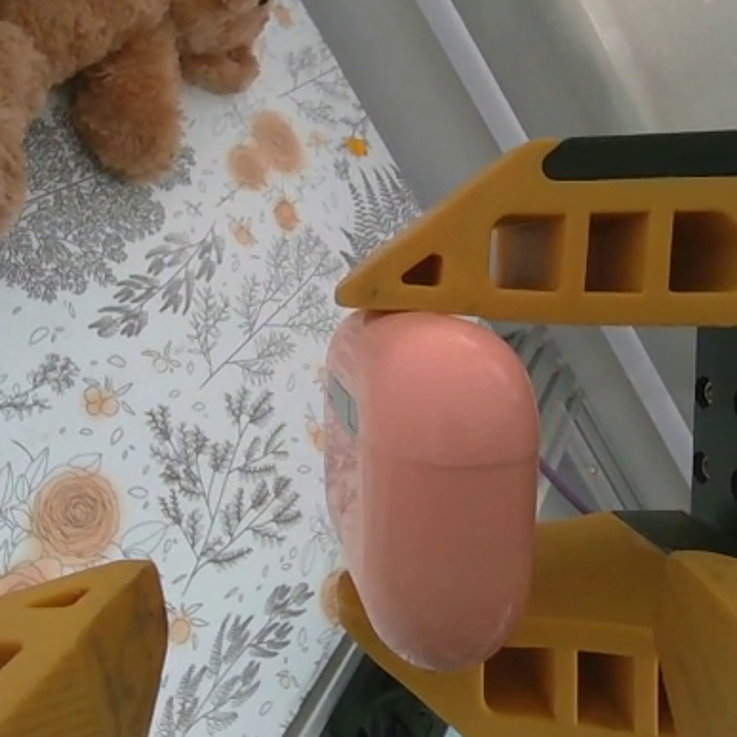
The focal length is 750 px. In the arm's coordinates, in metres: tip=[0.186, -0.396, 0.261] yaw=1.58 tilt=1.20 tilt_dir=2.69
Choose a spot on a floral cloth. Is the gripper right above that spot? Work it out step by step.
Floral cloth: at (82, 412)
Spot straight below the gripper: (411, 593)
Error right in the image ~ 0.062 m, after correcting for the viewing angle (in raw pixels, the point is left of the landing spot)
Error up in the image ~ 0.119 m
Image right, in the arm's axes = (cos(yaw), sin(yaw)) = (cos(1.58), sin(1.58)) = (-0.009, 1.000)
Image up, in the arm's axes = (-sin(yaw), cos(yaw)) = (-1.000, -0.009)
Move = error right * image right + error up * image up = 0.062 * (-0.009, 1.000) + 0.119 * (-1.000, -0.009) = (-0.120, 0.061) m
Target = tip + move = (0.186, -0.396) + (-0.120, 0.061) = (0.066, -0.335) m
Length of the move = sqrt((-0.120)**2 + 0.061**2) = 0.135 m
Lined up (within 0.02 m)? 0.135 >= 0.02, so no
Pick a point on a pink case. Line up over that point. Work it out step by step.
Pink case: at (433, 505)
Spot straight below the gripper: (411, 593)
Error right in the image ~ -0.011 m, after correcting for the viewing angle (in raw pixels, the point is right of the landing spot)
Error up in the image ~ 0.006 m
Image right, in the arm's axes = (cos(yaw), sin(yaw)) = (cos(1.58), sin(1.58)) = (-0.009, 1.000)
Image up, in the arm's axes = (-sin(yaw), cos(yaw)) = (-1.000, -0.009)
Move = error right * image right + error up * image up = -0.011 * (-0.009, 1.000) + 0.006 * (-1.000, -0.009) = (-0.006, -0.011) m
Target = tip + move = (0.186, -0.396) + (-0.006, -0.011) = (0.180, -0.407) m
Length of the move = sqrt((-0.006)**2 + (-0.011)**2) = 0.013 m
Lined up before the move (within 0.02 m)? 0.013 < 0.02, so yes
